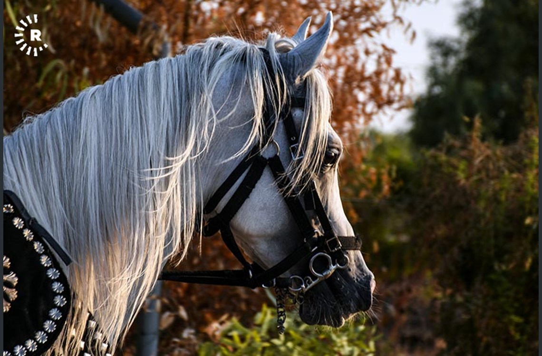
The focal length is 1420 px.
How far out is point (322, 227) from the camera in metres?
4.76

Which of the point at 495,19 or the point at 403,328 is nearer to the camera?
the point at 403,328

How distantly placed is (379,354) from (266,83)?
6028 mm

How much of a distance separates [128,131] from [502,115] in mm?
20316

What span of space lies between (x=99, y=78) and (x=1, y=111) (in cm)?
384

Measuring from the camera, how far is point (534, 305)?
975cm

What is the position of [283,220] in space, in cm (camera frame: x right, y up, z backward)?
(4, -14, -466)

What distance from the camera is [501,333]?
9.77 meters

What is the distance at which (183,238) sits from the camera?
4.65m

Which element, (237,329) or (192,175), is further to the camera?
(237,329)

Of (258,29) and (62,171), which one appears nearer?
(62,171)

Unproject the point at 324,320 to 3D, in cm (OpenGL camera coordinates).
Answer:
(18, -49, -484)

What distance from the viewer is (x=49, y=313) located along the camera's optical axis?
161 inches

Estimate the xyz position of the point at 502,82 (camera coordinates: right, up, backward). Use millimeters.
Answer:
(4079, 1678, -24953)

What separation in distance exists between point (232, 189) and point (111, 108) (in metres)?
0.47

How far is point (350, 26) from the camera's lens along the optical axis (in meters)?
8.87

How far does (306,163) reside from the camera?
4.59m

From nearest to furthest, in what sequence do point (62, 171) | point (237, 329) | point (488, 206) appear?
point (62, 171)
point (237, 329)
point (488, 206)

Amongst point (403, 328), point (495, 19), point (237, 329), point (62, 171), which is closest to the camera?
point (62, 171)

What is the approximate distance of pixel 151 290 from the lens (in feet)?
15.1

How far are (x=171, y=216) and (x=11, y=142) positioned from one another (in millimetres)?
556

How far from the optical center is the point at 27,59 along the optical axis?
329 inches

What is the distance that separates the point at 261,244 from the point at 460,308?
5.73 m
